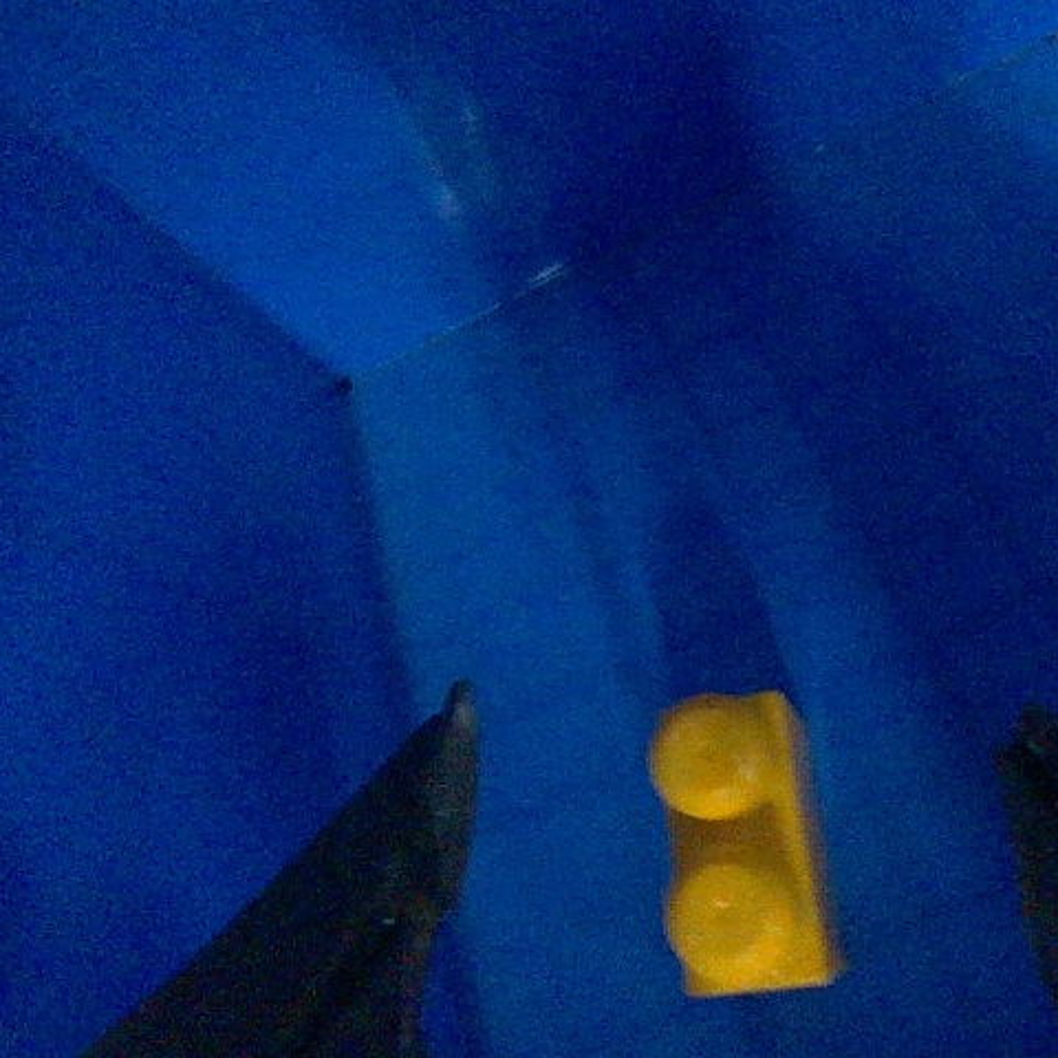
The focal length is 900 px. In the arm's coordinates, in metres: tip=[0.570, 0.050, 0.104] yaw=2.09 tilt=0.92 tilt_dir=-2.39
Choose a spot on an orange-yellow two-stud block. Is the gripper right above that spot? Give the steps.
Orange-yellow two-stud block: pixel (741, 843)
Spot straight below the gripper: (871, 817)
Offset right in the picture ≈ -0.024 m
Offset up in the picture ≈ -0.006 m
Picture right, in the arm's axes = (cos(yaw), sin(yaw)) = (cos(2.09), sin(2.09)) = (-0.496, 0.868)
Picture up, in the arm's axes = (-sin(yaw), cos(yaw)) = (-0.868, -0.496)
Move = offset right × picture right + offset up × picture up = -0.024 × (-0.496, 0.868) + (-0.006) × (-0.868, -0.496) = (0.017, -0.018) m
Goal = tip + move = (0.570, 0.050) + (0.017, -0.018) = (0.587, 0.032) m
Distance to move = √(0.017² + (-0.018)²) = 0.025 m
Lined up (within 0.02 m)? 0.025 ≥ 0.02, so no
